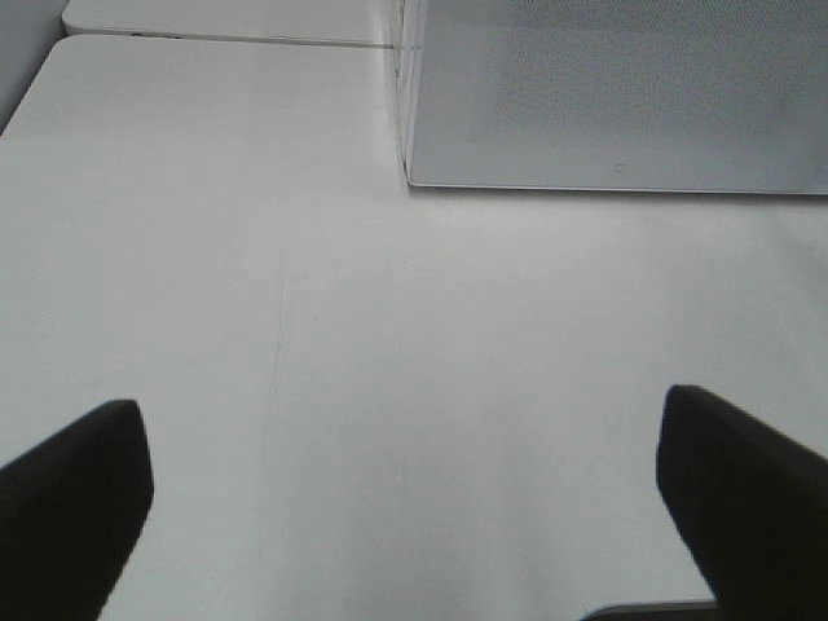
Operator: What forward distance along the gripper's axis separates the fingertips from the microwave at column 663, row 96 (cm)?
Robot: Around 36.9 centimetres.
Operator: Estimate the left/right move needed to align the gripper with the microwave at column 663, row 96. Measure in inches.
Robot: 7.2 inches to the right.
